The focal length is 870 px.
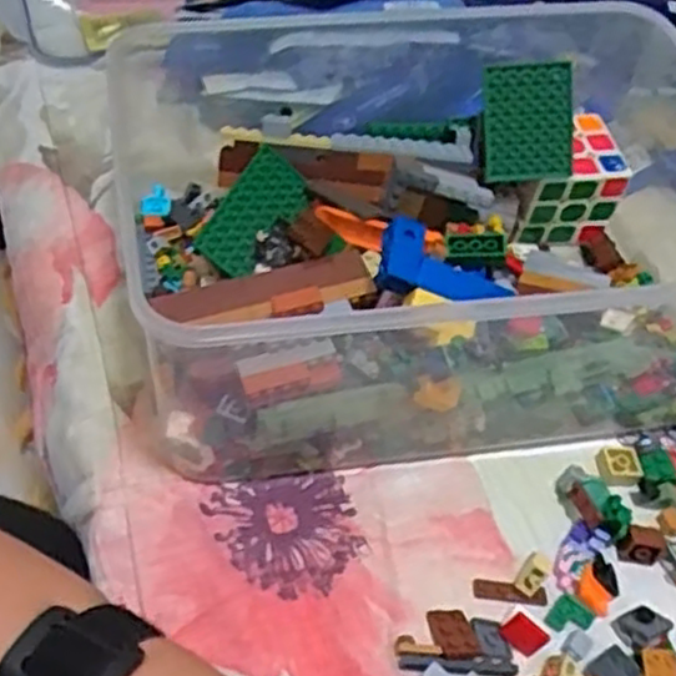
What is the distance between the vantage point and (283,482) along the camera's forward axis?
415mm

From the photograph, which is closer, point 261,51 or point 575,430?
point 575,430

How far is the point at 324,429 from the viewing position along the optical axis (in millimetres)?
404

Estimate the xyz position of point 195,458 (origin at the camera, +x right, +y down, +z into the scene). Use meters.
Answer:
(-0.068, 0.057, 0.406)

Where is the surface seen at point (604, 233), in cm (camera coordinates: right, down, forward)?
(16.1, -6.4, 54.0)

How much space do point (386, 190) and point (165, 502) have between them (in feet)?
0.726

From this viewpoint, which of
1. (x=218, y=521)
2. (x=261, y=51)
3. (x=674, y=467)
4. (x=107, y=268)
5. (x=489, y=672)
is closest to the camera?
(x=489, y=672)

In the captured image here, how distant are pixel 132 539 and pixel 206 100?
31.3 centimetres

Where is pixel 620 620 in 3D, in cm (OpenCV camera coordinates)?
(12.0, 12.0, 38.3)

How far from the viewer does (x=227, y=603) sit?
1.206ft

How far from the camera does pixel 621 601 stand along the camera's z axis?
390 millimetres

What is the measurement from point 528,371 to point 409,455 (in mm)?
72

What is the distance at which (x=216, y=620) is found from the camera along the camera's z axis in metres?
0.360

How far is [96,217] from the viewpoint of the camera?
517 millimetres

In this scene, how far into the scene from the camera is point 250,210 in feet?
1.572

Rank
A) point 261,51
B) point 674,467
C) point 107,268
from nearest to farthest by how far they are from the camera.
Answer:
point 674,467
point 107,268
point 261,51

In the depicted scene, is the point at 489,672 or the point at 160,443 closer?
the point at 489,672

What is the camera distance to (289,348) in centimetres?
42.3

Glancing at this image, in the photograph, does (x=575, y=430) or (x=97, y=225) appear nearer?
(x=575, y=430)

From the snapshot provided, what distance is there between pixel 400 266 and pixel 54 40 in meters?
0.406

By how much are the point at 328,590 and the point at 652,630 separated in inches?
5.36

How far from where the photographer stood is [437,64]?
1.779 feet

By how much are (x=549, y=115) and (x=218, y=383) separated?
237 millimetres
